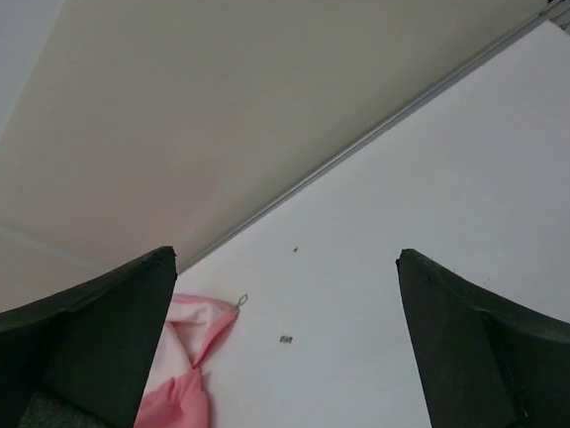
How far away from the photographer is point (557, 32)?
1.746ft

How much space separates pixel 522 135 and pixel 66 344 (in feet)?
1.821

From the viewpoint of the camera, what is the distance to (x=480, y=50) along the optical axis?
64.3 cm

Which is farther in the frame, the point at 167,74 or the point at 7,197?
the point at 7,197

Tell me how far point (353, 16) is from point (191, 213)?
553mm

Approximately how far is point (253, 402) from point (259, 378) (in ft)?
0.113

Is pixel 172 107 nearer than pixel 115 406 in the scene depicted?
No

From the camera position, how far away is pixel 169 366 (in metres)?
0.743

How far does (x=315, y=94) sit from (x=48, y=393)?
26.90 inches

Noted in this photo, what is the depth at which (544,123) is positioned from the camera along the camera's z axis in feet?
1.556

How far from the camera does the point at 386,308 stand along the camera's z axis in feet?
1.662

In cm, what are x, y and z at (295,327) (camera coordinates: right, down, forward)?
(1.7, 17.7, 61.1)

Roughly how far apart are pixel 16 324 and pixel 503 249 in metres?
0.465

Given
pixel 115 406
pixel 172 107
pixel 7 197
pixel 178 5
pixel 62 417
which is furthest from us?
pixel 7 197

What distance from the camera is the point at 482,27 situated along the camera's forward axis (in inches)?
24.38

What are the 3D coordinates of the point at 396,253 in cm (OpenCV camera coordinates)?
(15.7, 5.5, 54.2)

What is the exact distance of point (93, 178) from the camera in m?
0.833

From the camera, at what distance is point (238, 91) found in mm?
695

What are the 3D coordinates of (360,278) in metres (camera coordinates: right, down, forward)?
(0.111, 0.095, 0.566)

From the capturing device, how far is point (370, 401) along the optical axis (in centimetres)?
45.6

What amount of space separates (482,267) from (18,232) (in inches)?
39.64

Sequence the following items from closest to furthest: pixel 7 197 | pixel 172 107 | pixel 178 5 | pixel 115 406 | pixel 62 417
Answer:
1. pixel 62 417
2. pixel 115 406
3. pixel 178 5
4. pixel 172 107
5. pixel 7 197

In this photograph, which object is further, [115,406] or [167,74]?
[167,74]
